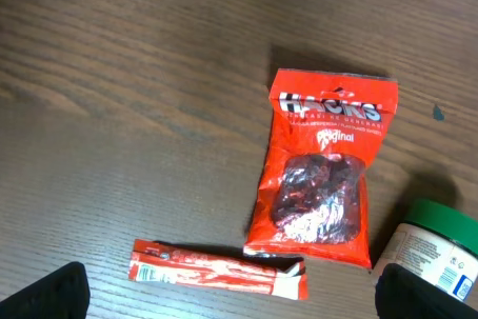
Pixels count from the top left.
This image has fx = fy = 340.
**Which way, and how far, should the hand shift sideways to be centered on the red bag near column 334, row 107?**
right: 0.085 metres

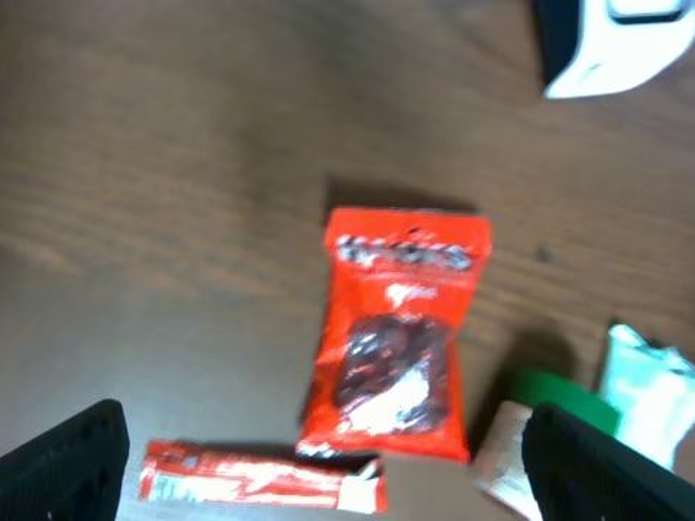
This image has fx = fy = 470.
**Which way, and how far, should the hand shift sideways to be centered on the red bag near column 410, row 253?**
right: 0.056 metres

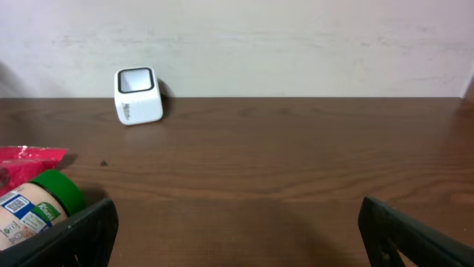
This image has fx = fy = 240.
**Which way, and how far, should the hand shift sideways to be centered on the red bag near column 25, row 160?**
left: 0.302 metres

